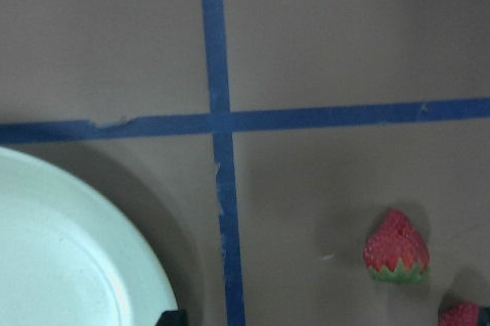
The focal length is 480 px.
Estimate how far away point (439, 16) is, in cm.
22.4
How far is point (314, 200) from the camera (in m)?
0.245
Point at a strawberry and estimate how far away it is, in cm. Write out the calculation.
Pixel: (396, 254)
Endpoints: (396, 210), (396, 282)
Span in the image = 282 - 210 = 72 px
True span ~ 3.7 cm
Distance = focal length * true span / span in the image = 480 * 3.7 / 72 = 24.7 cm
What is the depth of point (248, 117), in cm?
23.3
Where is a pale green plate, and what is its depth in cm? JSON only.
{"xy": [67, 291], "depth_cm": 24.6}
